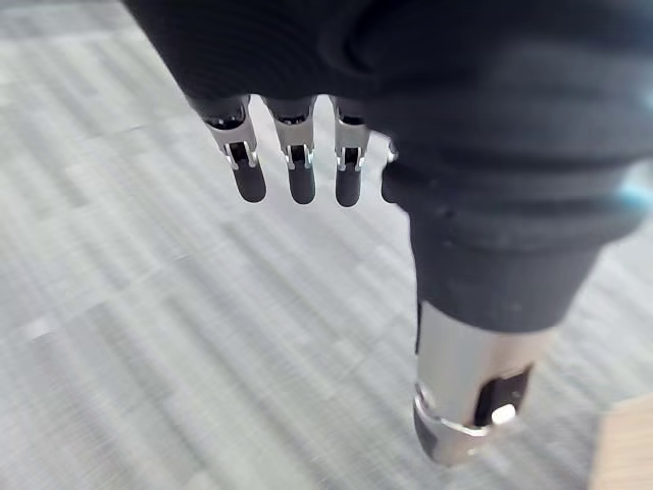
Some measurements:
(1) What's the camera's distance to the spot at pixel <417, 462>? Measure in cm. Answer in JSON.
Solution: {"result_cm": 64.1}
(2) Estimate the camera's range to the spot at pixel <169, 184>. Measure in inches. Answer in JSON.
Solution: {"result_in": 34.3}
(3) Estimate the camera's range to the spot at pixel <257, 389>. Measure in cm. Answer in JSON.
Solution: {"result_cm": 62.3}
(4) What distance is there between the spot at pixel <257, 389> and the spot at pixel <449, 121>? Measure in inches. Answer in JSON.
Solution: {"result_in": 26.3}
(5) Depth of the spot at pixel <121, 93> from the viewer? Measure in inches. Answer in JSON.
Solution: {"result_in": 40.6}
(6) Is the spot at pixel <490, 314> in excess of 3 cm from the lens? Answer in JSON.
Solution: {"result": true}
